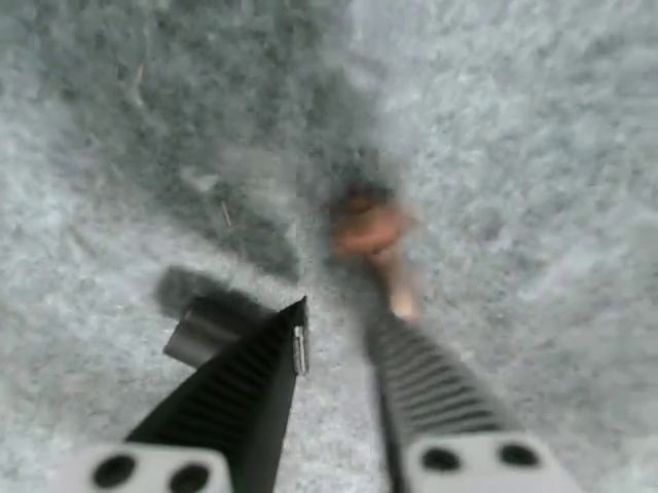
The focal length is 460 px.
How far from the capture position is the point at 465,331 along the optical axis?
0.435ft

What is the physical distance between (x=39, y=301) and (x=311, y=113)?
94 mm

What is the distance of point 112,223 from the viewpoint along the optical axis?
12.1 cm

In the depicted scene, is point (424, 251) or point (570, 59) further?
point (424, 251)

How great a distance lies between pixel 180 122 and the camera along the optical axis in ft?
0.358

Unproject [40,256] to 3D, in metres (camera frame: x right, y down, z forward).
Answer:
(-0.078, 0.003, 0.126)

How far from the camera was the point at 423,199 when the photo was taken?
4.55 inches

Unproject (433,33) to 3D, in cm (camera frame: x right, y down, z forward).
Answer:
(2.2, -4.5, 9.9)

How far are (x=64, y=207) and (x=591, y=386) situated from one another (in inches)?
6.18

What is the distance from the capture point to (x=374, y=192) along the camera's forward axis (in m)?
0.115

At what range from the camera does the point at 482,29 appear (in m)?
0.098

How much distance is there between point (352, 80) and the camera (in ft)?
0.340

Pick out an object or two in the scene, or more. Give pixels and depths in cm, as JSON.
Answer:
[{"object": "copper bolt", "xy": [370, 231], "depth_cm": 11.7}, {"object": "dark sleeve", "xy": [203, 329], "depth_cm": 12.0}]

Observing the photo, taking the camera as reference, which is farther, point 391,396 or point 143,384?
point 143,384

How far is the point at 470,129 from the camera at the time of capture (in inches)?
4.23

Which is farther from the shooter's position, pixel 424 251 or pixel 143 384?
pixel 143 384

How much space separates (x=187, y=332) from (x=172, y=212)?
3.1 cm

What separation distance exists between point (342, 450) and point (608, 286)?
9.6 cm
